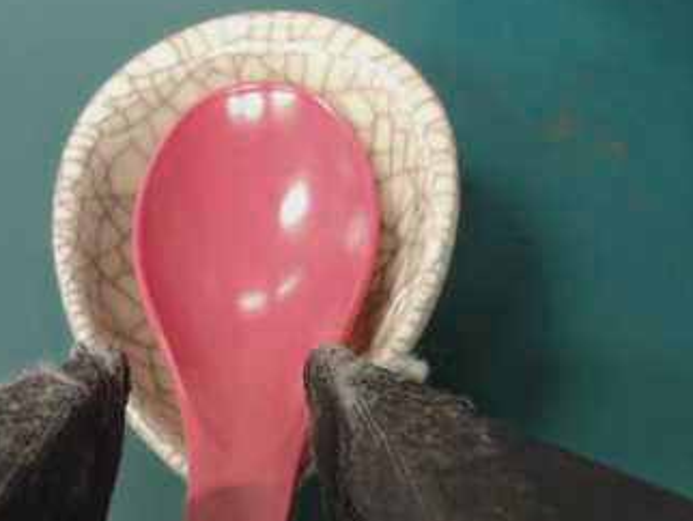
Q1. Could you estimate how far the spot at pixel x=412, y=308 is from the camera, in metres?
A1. Around 0.20 metres.

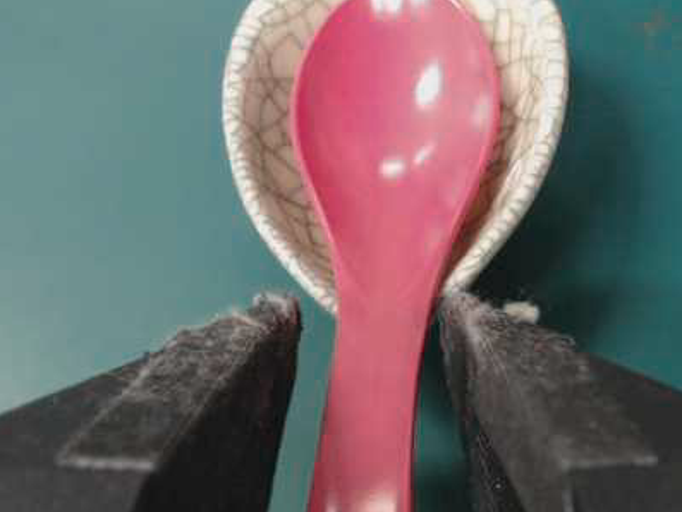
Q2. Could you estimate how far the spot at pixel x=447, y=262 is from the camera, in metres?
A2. Around 0.18 metres.

